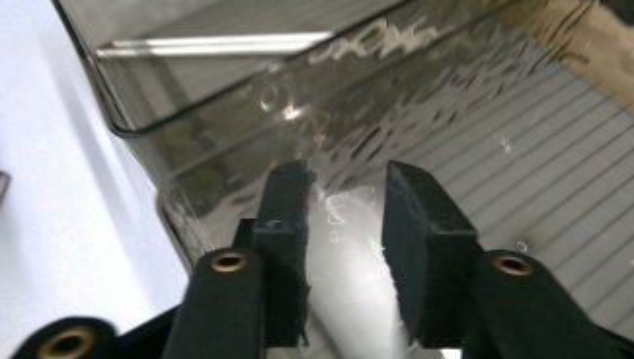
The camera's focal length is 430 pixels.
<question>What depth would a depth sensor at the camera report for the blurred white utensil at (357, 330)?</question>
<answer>Roughly 18.6 centimeters.</answer>
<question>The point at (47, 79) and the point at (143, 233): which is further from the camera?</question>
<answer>The point at (47, 79).</answer>
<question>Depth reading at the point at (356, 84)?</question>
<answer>Roughly 16.1 centimeters.</answer>
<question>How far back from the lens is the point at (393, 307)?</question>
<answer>Roughly 19.0 centimeters.</answer>
